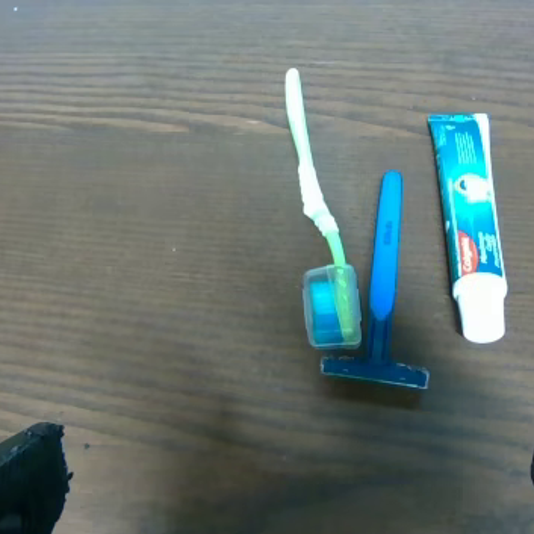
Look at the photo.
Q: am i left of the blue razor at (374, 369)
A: Yes.
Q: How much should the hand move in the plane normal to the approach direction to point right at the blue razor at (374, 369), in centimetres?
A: 3.4 centimetres to the right and 4.8 centimetres down.
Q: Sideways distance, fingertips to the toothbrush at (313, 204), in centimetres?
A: 1.3 centimetres to the right.
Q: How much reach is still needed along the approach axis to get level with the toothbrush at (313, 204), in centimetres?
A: 17.0 centimetres.
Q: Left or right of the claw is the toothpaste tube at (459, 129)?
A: Right.
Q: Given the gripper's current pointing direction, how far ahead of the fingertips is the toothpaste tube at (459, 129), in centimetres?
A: 19.3 centimetres.
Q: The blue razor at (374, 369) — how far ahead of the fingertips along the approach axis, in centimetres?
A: 8.7 centimetres.
